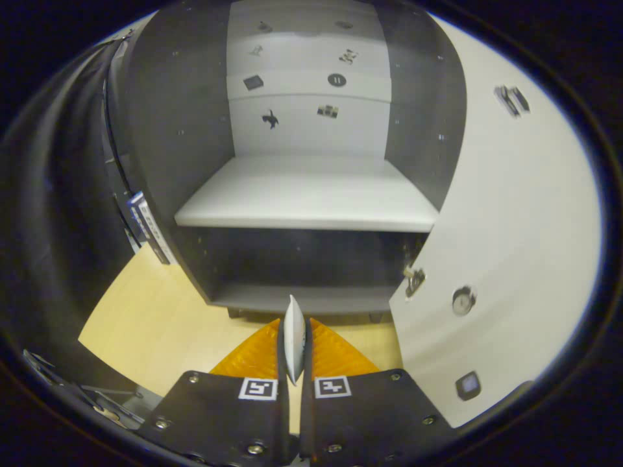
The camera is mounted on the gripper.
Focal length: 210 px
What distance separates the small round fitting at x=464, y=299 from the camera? 16 centimeters.
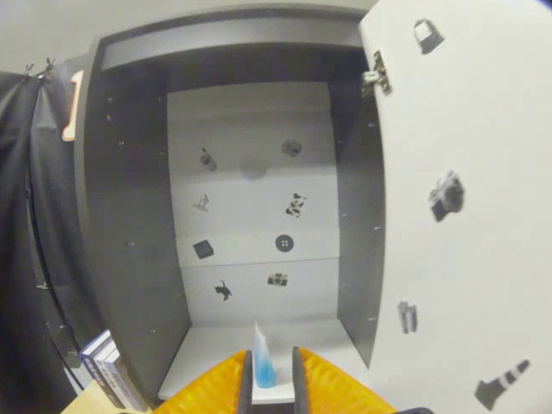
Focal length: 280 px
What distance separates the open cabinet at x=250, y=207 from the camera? 57 centimeters.
